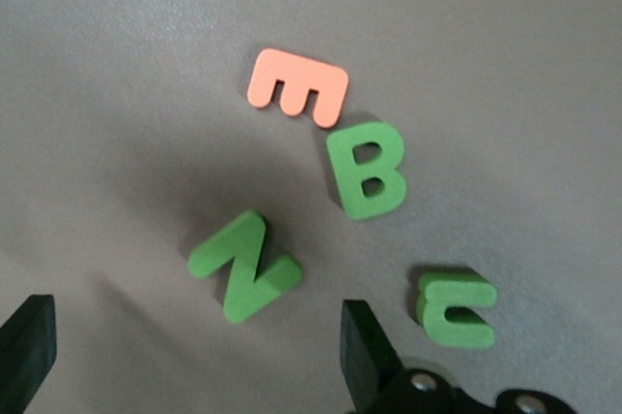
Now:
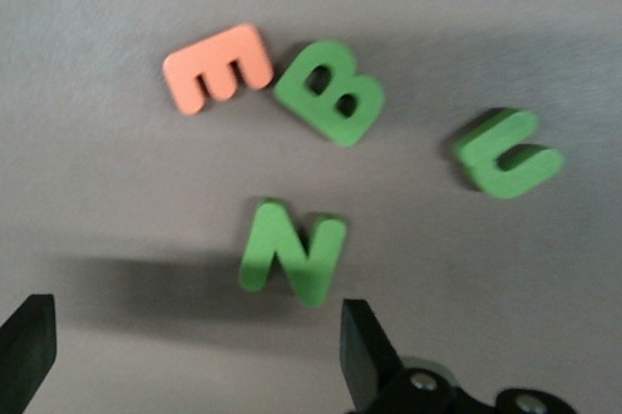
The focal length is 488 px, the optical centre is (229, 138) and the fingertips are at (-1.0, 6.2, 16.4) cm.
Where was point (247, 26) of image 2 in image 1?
[343, 73]
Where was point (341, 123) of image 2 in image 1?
[356, 197]
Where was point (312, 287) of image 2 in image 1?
[240, 306]
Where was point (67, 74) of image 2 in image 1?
[175, 1]
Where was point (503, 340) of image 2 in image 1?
out of view
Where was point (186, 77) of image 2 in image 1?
[269, 75]
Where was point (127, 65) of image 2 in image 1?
[228, 30]
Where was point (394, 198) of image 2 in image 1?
[351, 282]
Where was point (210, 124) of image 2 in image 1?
[257, 123]
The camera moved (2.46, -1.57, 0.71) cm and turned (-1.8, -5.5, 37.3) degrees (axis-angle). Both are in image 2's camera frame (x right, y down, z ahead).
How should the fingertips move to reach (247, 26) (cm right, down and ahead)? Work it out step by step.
Match in image 1: (343, 73)
Lens distortion: small
Corrected for the turn = (343, 73) rotated by (1.8, 5.5, -37.3) degrees = (321, -16)
Shift in x = 321 − 247 = 74 px
Pixels from centre = 321 − 229 = 92 px
Depth = (focal length × move right − pixels from centre × move ahead) ÷ shift = (488 × 2.46 − 92 × 0.71) ÷ 74 = (1200.48 − 65.32) ÷ 74 = 1135.16 ÷ 74 = 15.3 cm
Right of the camera = (x − centre x) × depth ÷ focal length = (247 − 229) × 15.3 ÷ 488 = 0.6 cm
Down from the camera = (y − centre y) × depth ÷ focal length = (26 − 138) × 15.3 ÷ 488 = -3.5 cm
From the fingertips = (right, down, depth) − fingertips = (0.6, -3.5, 15.3) − (-1.0, 6.2, 16.4) = (1.6, -9.7, -1.1) cm
Would the fingertips close on that exact spot? no
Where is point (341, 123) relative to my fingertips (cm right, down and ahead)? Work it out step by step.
Match in image 1: (356, 197)
Lens distortion: small
Corrected for the turn = (356, 197) rotated by (1.8, 5.5, -37.3) degrees = (410, 77)
Shift in x = 410 − 341 = 69 px
Pixels from centre = 410 − 229 = 181 px
Depth = (focal length × move right − pixels from centre × move ahead) ÷ shift = (488 × 2.46 − 181 × 0.71) ÷ 69 = (1200.48 − 128.51) ÷ 69 = 1071.97 ÷ 69 = 15.5 cm
Right of the camera = (x − centre x) × depth ÷ focal length = (341 − 229) × 15.5 ÷ 488 = 3.6 cm
Down from the camera = (y − centre y) × depth ÷ focal length = (123 − 138) × 15.5 ÷ 488 = -0.5 cm
From the fingertips = (right, down, depth) − fingertips = (3.6, -0.5, 15.5) − (-1.0, 6.2, 16.4) = (4.6, -6.7, -0.9) cm
Would the fingertips close on that exact spot? no
